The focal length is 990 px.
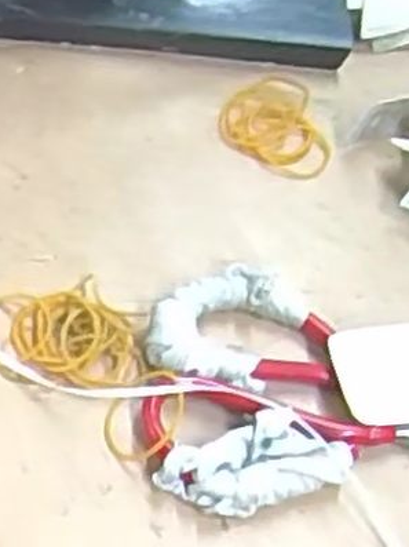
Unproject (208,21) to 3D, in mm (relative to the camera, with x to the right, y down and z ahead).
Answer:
(2, -151, 612)

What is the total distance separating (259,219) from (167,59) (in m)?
0.131

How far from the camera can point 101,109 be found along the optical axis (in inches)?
22.54

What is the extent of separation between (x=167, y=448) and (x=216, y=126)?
0.719ft

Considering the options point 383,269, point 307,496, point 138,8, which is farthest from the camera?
point 138,8

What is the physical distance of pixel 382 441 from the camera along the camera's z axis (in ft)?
1.472

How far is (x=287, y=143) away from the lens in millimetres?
574

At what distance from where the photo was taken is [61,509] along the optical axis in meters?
0.415

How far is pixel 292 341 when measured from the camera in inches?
19.17

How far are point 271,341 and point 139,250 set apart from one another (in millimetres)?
83

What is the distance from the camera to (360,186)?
563 millimetres

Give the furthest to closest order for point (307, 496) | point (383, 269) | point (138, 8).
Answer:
point (138, 8) → point (383, 269) → point (307, 496)

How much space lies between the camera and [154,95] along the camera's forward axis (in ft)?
1.920

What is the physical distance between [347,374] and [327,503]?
6.3cm

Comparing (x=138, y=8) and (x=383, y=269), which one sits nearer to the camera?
(x=383, y=269)

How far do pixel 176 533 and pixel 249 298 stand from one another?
12.5cm

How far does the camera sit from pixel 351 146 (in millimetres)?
579

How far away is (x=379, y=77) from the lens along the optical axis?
24.66 inches

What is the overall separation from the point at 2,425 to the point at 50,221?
121 mm

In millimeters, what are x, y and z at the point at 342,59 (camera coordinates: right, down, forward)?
(82, -128, 618)

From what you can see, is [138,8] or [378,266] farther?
[138,8]

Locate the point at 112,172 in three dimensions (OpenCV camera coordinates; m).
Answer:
(-0.050, -0.054, 0.536)
